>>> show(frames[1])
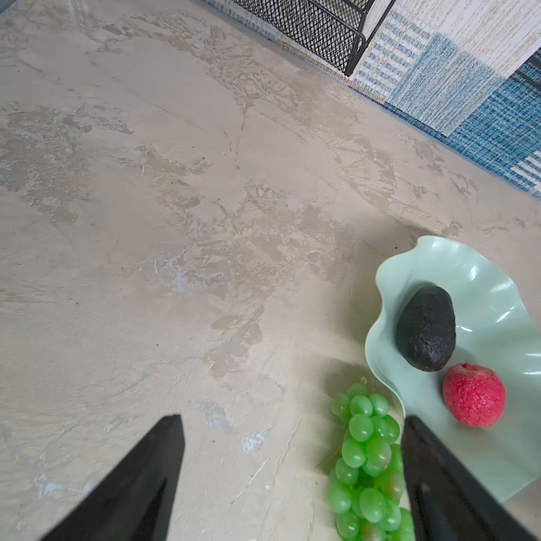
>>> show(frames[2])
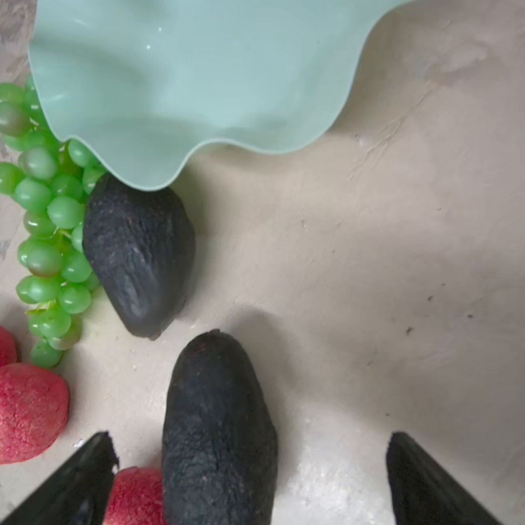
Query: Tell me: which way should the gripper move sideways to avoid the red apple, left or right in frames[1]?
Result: left
